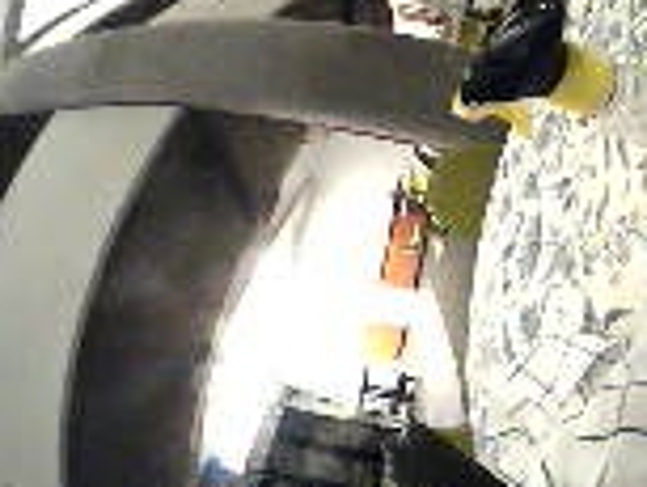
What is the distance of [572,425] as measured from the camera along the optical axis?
0.186 meters

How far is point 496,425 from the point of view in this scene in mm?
295

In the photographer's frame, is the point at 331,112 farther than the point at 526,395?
Yes

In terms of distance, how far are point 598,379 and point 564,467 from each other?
9.5 centimetres

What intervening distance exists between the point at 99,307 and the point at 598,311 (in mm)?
2103

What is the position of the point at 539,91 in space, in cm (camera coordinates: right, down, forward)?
(9.5, -7.3, 11.8)

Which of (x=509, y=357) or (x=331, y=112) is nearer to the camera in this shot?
(x=509, y=357)

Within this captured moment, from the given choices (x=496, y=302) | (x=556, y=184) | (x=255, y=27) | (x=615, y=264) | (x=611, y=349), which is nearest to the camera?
(x=611, y=349)

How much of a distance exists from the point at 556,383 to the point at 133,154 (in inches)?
86.02

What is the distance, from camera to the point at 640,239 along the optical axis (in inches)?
8.72

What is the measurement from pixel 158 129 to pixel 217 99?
406 mm

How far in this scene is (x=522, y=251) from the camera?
508 millimetres

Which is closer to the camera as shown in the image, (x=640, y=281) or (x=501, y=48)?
(x=501, y=48)

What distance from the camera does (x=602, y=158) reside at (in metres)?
0.306

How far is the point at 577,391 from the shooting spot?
0.211 m

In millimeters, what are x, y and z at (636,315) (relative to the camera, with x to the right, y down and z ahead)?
(294, 64, 207)

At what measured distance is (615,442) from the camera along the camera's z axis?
5.23 inches

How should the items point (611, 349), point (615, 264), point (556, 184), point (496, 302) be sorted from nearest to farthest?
point (611, 349) → point (615, 264) → point (556, 184) → point (496, 302)

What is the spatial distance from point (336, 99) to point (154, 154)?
110.9 cm

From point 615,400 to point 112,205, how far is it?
82.99 inches

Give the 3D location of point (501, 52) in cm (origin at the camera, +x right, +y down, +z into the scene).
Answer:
(7.4, -8.8, 11.7)

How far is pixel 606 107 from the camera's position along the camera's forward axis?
106mm

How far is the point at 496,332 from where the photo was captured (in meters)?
0.539
